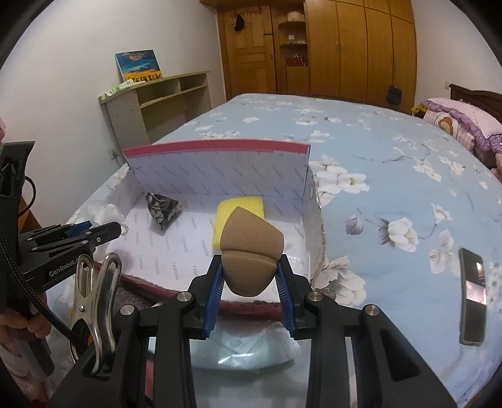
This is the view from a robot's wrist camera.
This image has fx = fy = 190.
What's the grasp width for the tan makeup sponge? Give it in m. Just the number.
0.036

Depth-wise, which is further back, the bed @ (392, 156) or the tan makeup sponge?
bed

